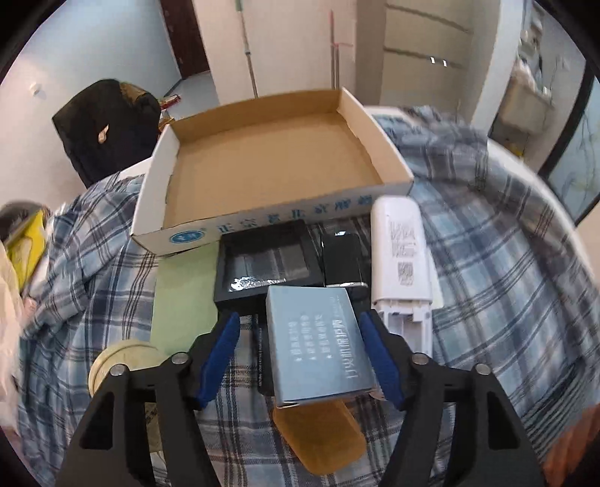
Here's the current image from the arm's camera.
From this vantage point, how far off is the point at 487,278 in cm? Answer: 16.1
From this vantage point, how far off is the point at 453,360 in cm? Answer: 13.3
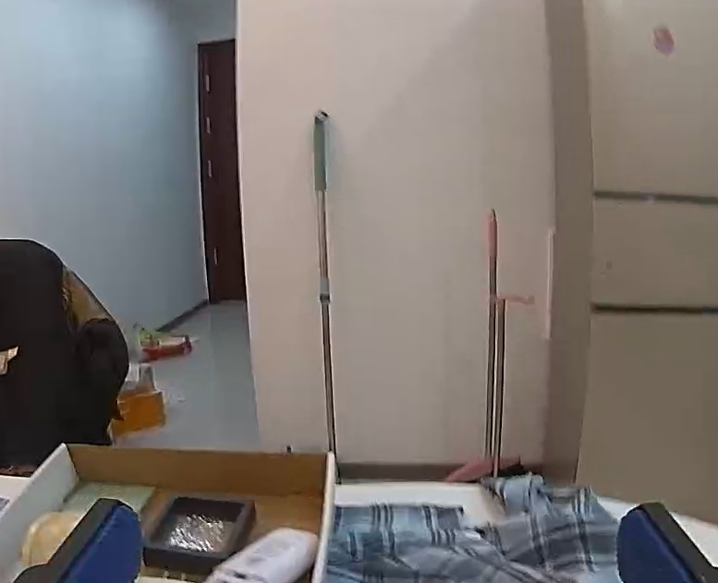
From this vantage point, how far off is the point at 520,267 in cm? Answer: 162.6
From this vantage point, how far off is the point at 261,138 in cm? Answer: 167.5
